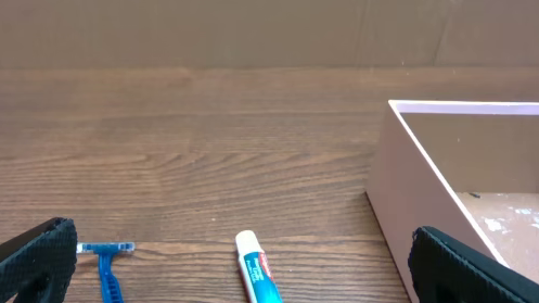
### The toothpaste tube at (259, 272) — left of the gripper or not?
no

### How far away does the blue razor at (112, 272) sit from the point where this was shot (cm)? Use a full sentence.
From where the picture was taken, the blue razor at (112, 272) is about 26.8 centimeters away.

### Report the distance the toothpaste tube at (259, 272) lies ahead of the fingertips along the gripper's heading. I need it in cm. Use a full sentence.
For the fingertips to be even with the toothpaste tube at (259, 272), the arm must advance 10.1 centimeters.

### how much to move the arm left or right and up or down so it lines up with the blue razor at (112, 272)
I need it in cm. Use a full sentence.
Getting the TCP in line with the blue razor at (112, 272) takes 9.9 centimeters to the left and 15.4 centimeters down.

